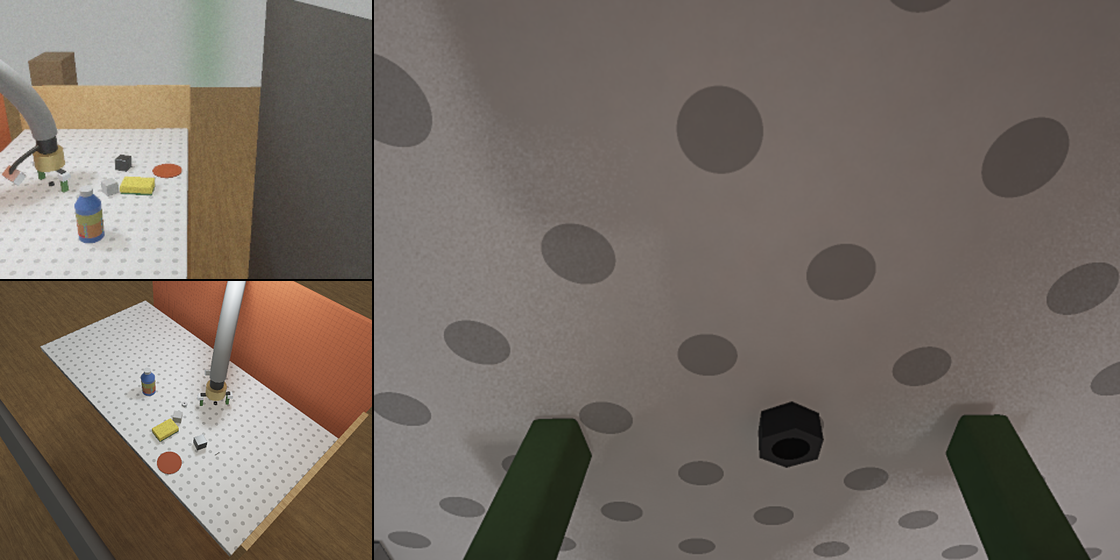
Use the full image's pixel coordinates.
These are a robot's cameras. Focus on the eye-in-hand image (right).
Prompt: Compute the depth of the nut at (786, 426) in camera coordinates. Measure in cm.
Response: About 10.8 centimetres.

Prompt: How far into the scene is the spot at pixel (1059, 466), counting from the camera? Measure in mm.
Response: About 136 millimetres.

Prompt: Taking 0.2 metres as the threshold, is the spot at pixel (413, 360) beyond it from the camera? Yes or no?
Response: No.

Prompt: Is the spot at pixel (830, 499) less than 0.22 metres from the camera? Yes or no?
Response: Yes.

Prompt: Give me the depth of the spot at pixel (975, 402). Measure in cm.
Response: About 11.5 centimetres.

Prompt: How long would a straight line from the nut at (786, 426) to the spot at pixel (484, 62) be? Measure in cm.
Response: About 9.7 centimetres.

